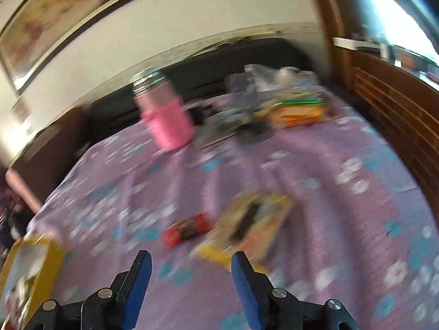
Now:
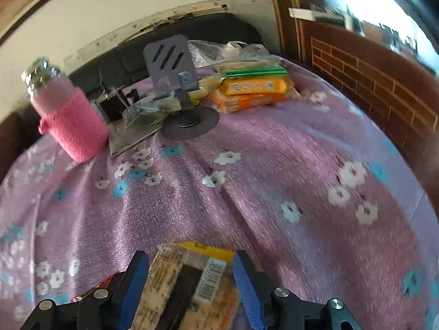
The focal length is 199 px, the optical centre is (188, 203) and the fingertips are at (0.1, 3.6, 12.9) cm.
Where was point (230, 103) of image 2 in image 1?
[282, 122]
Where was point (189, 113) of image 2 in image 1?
[254, 126]
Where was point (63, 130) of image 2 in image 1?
[162, 124]
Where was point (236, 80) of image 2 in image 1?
[287, 106]
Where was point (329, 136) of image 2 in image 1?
[344, 145]
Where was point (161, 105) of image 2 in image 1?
[236, 118]
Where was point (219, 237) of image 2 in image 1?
[272, 192]
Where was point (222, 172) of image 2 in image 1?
[275, 162]
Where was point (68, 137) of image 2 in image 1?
[165, 130]
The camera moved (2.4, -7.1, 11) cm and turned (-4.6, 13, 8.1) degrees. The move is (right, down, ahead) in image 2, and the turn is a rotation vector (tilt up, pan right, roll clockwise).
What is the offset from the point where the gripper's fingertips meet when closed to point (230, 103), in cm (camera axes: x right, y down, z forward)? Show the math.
In image 1: (282, 122)
Lens distortion: too large to triangulate
Depth ≈ 22.8 cm
Right of the camera ≈ 5.4 cm
Down from the camera ≈ -13.0 cm
Offset = (right, down, depth) - fingertips = (5.4, -13.0, 22.8) - (0.1, 3.6, 12.9) = (5.3, -16.6, 9.9) cm
Would the fingertips close on that exact spot? no
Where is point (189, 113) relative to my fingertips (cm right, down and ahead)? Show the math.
In image 1: (254, 126)
Lens distortion: too large to triangulate
Depth ≈ 26.3 cm
Right of the camera ≈ 0.1 cm
Down from the camera ≈ -12.9 cm
Offset = (right, down, depth) - fingertips = (0.1, -12.9, 26.3) - (0.1, 3.6, 12.9) = (0.0, -16.5, 13.4) cm
Would the fingertips close on that exact spot? no
